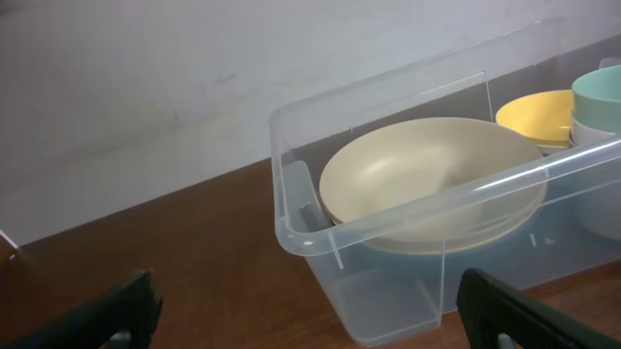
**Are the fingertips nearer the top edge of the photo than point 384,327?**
yes

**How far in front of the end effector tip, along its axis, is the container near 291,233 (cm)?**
about 7.8 centimeters

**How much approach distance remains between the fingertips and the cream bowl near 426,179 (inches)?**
about 9.9 inches

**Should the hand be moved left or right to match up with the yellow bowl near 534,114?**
right

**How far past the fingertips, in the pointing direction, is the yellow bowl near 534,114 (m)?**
about 0.293 meters

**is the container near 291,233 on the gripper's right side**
no

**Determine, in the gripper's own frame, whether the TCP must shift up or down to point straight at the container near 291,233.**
down

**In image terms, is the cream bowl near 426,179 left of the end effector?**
no

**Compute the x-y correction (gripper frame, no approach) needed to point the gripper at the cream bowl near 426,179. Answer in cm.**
right 13.2 centimeters, down 9.2 centimeters

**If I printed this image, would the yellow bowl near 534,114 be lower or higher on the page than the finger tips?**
higher

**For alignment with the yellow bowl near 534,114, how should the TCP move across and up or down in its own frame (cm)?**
right 26.3 centimeters, down 2.6 centimeters

